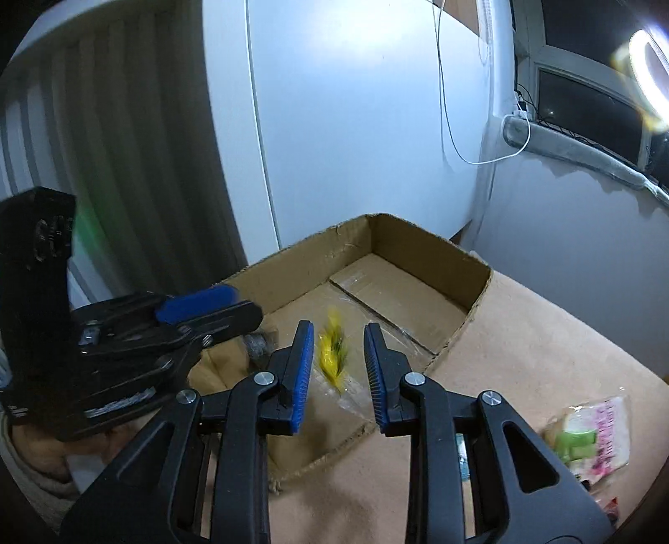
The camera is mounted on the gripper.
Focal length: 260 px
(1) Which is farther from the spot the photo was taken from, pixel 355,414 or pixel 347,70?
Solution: pixel 347,70
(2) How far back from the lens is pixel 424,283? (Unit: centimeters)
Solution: 28.9 cm
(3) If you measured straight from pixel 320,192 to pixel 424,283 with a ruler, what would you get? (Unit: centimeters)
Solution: 15.7 cm
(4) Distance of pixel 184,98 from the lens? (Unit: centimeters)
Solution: 20.7 cm
